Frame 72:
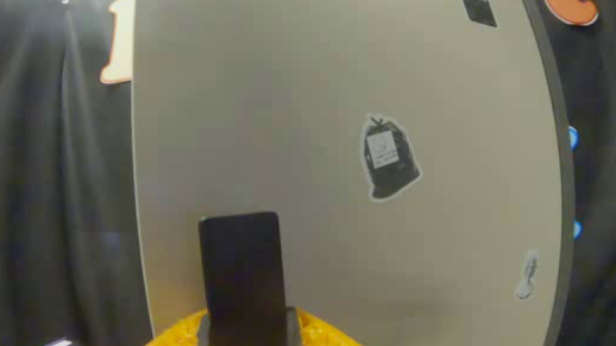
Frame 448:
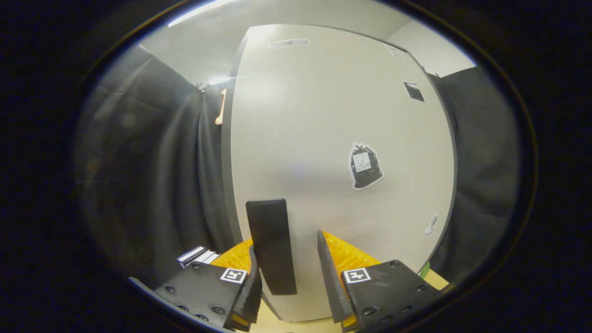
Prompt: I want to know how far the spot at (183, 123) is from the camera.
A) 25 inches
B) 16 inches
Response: A

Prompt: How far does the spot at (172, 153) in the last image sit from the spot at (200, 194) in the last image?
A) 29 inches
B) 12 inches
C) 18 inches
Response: B

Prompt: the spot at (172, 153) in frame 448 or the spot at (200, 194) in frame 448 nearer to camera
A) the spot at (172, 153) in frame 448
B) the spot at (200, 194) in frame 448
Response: A

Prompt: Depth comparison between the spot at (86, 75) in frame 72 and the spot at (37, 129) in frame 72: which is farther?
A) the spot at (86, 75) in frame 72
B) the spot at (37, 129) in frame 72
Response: A

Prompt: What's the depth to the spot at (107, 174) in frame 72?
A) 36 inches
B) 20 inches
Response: A

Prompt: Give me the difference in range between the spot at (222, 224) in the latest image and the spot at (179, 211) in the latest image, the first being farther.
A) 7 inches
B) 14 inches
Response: A

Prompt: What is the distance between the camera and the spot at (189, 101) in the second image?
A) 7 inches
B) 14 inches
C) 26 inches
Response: C

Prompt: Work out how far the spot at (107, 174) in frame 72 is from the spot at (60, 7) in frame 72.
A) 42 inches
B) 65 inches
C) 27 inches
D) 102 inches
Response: C

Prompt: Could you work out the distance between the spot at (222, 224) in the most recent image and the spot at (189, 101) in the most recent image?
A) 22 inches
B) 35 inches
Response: B

